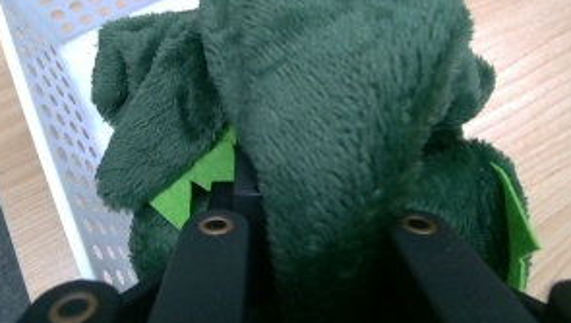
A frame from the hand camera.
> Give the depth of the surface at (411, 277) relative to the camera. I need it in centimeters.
6.6 centimeters.
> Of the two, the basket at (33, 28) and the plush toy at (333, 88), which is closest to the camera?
The plush toy.
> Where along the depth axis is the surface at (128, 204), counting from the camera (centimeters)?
10.2 centimeters.
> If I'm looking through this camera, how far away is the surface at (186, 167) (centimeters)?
10.4 centimeters.
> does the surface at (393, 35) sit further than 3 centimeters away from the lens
Yes.
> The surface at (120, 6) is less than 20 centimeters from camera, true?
No.
